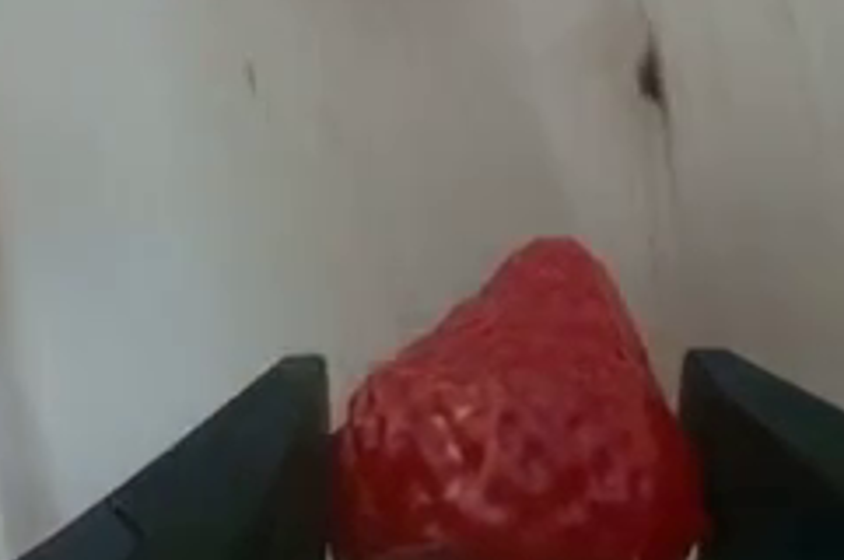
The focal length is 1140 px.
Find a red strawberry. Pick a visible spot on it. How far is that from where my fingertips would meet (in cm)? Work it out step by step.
Where the fingertips would meet: pixel (508, 393), depth ≈ 10.9 cm
Red strawberry: pixel (516, 491), depth ≈ 8.7 cm
Forward = object depth - fingertip depth = 8.7 - 10.9 = -2.2 cm
Right of the fingertips ≈ -0.1 cm
Down from the fingertips ≈ 0.4 cm
Distance = √(forward² + right² + down²) = √((-2.2)² + (-0.1)² + 0.4²) = 2.2 cm
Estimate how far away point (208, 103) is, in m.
0.143
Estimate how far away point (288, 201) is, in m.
0.139
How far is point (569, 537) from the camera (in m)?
0.088
